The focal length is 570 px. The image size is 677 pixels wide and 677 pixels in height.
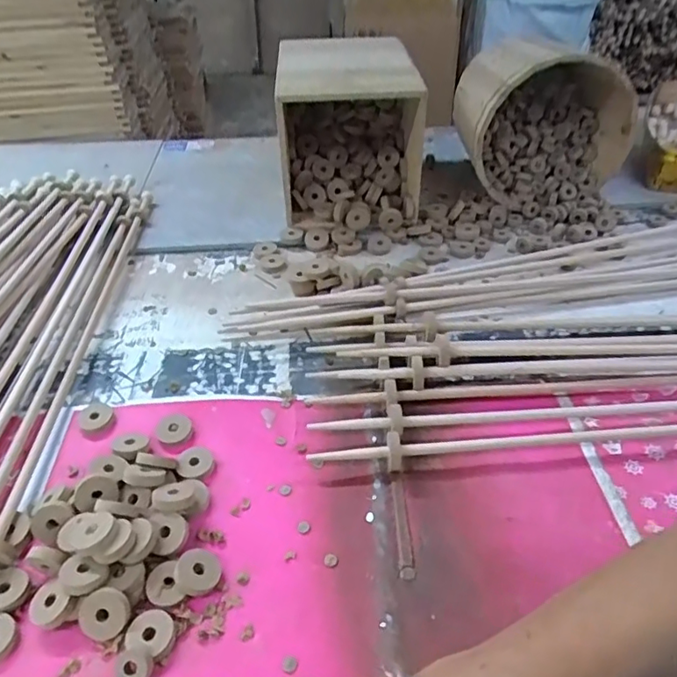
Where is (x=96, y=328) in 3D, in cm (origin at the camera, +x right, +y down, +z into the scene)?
(-30.3, -1.3, 70.5)

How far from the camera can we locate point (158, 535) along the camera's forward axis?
1.530 ft

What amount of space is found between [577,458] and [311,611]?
281 millimetres

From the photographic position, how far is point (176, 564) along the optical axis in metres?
0.45

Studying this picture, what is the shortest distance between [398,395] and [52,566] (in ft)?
1.10

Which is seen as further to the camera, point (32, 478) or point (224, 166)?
point (224, 166)

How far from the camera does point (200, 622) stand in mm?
431

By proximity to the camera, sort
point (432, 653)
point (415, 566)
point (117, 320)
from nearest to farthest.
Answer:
1. point (432, 653)
2. point (415, 566)
3. point (117, 320)

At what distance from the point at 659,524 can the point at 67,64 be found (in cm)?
129.3

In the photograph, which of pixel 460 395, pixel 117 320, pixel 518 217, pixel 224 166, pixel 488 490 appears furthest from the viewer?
pixel 224 166

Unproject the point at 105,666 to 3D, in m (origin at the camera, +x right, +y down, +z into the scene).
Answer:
(-0.168, 0.237, 0.408)

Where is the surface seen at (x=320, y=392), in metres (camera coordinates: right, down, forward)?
(-0.020, 0.059, 0.616)

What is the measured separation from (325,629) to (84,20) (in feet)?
3.96

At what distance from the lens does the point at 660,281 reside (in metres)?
0.71

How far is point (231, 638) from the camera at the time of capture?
1.382ft

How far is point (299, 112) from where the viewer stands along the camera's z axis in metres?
0.86

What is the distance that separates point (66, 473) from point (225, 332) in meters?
0.23

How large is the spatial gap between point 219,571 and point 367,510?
5.28 inches

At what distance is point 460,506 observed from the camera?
0.50 m

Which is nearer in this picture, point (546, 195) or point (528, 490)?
point (528, 490)

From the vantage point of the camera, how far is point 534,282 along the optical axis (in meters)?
0.71

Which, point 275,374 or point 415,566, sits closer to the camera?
point 415,566

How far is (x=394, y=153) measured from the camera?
34.89 inches
